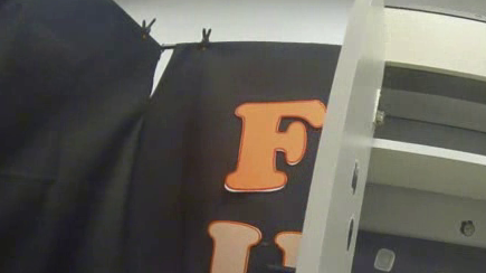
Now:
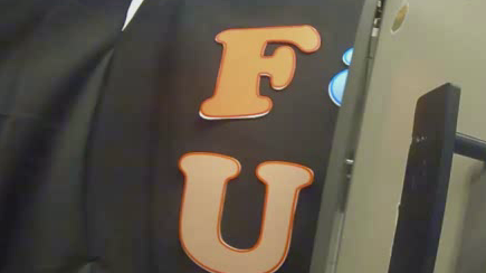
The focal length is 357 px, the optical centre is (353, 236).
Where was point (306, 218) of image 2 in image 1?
out of view
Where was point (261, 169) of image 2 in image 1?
[279, 237]
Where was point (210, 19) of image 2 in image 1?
[230, 90]
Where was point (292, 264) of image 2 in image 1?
out of view
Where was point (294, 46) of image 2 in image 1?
[305, 121]
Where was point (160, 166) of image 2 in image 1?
[191, 228]
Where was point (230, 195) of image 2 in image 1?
[253, 259]
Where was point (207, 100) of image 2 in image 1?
[230, 173]
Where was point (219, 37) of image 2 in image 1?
[238, 111]
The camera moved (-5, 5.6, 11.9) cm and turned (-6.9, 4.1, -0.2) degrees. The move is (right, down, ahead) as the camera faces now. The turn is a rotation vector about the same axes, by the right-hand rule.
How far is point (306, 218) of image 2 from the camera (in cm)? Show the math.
Same point in image 1: out of view, so can't triangulate
Estimated depth ≈ 73.4 cm
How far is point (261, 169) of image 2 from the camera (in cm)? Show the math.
Same point in image 1: (279, 237)
Lens distortion: too large to triangulate
Estimated depth ≈ 72.9 cm
